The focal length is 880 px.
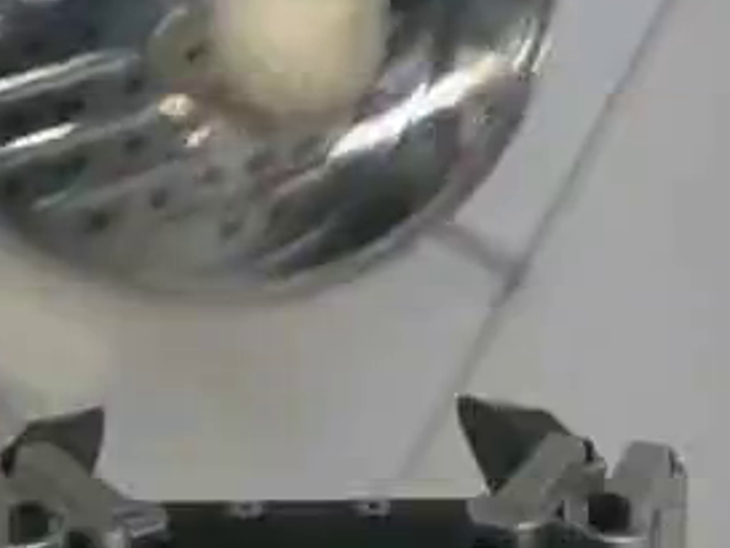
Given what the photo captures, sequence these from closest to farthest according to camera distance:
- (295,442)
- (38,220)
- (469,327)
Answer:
(38,220)
(295,442)
(469,327)

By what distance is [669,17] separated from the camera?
2.240ft

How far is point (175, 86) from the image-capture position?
1.127ft

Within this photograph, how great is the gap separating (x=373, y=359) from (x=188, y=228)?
0.238 meters

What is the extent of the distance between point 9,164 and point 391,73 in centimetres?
16.0

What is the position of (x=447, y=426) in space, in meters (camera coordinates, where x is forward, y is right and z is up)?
(0.581, 0.050, -0.097)

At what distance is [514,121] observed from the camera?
0.331 m

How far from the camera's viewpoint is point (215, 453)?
0.498 metres

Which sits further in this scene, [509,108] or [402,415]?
[402,415]

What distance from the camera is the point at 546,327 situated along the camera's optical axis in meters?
0.591

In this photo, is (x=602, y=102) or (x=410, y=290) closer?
(x=410, y=290)

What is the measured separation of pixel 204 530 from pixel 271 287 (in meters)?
0.163

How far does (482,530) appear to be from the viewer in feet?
0.433

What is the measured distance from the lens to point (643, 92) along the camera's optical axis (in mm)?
652

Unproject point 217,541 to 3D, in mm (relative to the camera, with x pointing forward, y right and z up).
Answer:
(128, -22, -39)

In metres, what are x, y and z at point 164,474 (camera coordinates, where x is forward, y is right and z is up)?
(0.482, -0.113, -0.111)

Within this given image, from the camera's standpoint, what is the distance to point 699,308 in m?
0.516

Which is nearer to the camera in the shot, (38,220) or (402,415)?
(38,220)

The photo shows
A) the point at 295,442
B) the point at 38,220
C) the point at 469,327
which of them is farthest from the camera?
the point at 469,327

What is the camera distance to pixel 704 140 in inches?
22.81

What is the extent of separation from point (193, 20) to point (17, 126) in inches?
3.36

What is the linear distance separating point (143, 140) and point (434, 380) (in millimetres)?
300

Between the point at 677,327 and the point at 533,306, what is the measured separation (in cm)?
10.5
